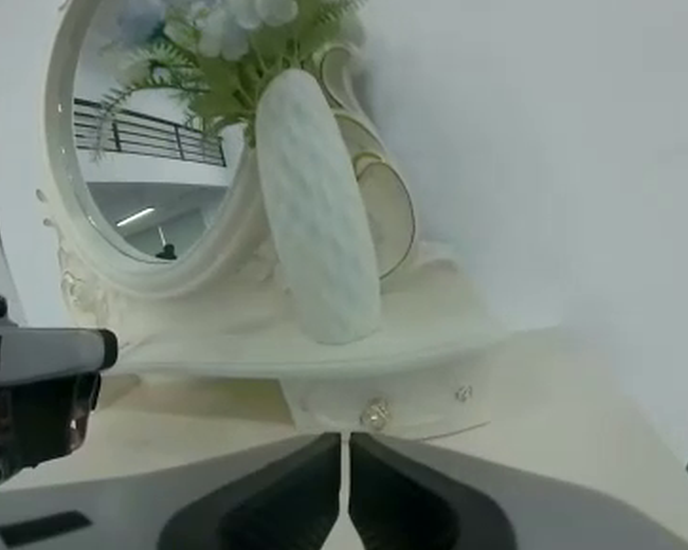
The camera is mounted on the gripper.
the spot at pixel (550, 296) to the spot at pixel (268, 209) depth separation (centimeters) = 9.8
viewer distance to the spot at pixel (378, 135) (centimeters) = 27.1
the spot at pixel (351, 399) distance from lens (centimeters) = 21.3
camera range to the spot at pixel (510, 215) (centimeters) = 28.7
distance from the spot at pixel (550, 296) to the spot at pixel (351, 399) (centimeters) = 26.3
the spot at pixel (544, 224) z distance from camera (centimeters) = 27.6
